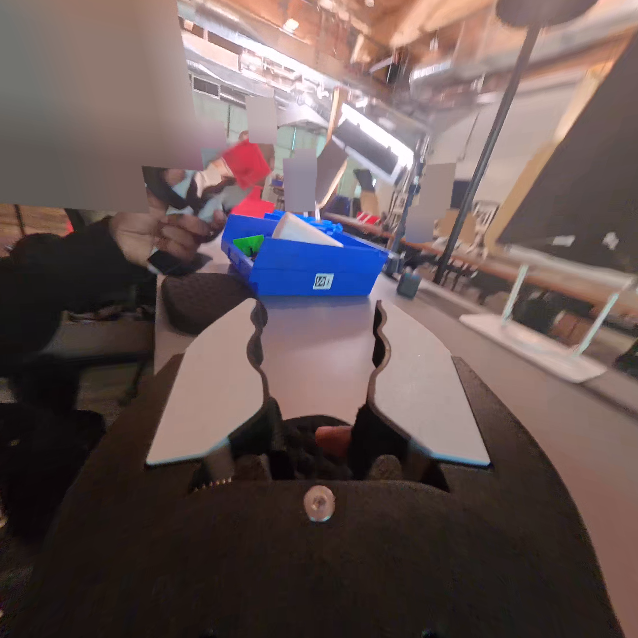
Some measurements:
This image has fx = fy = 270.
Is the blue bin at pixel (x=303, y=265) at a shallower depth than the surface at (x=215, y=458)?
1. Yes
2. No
2
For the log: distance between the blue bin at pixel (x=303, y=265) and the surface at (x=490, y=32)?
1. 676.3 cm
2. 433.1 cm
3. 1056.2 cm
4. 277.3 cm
2
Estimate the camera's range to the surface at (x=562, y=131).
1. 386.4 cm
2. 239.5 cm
1
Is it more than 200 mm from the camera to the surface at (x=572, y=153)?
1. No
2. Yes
2
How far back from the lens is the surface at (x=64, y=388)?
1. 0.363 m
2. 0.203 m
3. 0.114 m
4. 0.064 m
1
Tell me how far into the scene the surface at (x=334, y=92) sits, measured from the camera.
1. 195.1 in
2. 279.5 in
1
